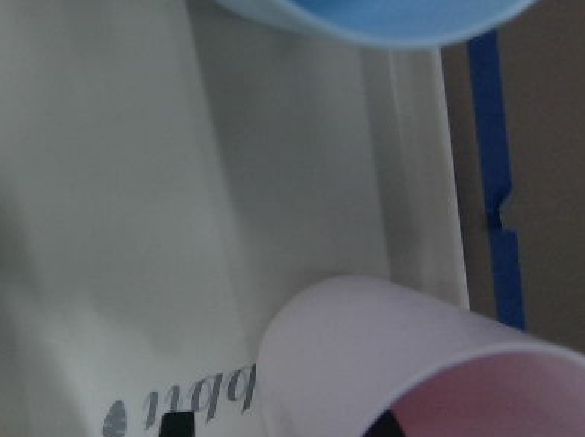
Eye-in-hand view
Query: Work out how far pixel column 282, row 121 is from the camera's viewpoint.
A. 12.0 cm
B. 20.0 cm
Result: B
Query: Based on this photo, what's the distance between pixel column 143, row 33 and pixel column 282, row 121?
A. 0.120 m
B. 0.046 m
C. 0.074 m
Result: B
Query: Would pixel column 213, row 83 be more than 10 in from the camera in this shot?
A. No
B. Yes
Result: A
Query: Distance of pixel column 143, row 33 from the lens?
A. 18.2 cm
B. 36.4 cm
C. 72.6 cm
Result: A
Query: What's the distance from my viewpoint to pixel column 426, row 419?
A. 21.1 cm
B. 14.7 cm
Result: A
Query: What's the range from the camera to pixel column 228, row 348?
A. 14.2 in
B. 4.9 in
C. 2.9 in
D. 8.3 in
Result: D
